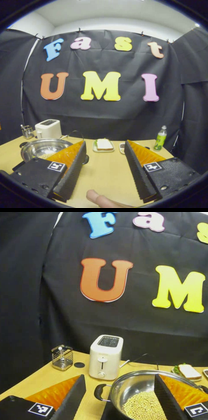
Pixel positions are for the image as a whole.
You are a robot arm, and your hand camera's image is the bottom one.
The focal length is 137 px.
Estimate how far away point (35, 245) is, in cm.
59.7
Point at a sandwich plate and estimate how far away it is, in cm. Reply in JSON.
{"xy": [188, 371], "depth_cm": 57.6}
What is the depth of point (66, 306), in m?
0.770
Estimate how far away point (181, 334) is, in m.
0.792
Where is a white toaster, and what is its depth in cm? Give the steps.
Position in the image: (106, 356)
Edges: (89, 355), (120, 359)
Apparent span = sqrt((120 - 89)**2 + (359 - 355)**2) = 31 px
Physical span ~ 11.9 cm
Depth = focal length * physical span / apparent span = 137 * 11.9 / 31 = 52.6 cm
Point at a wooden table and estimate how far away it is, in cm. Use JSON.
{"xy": [38, 380], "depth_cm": 38.3}
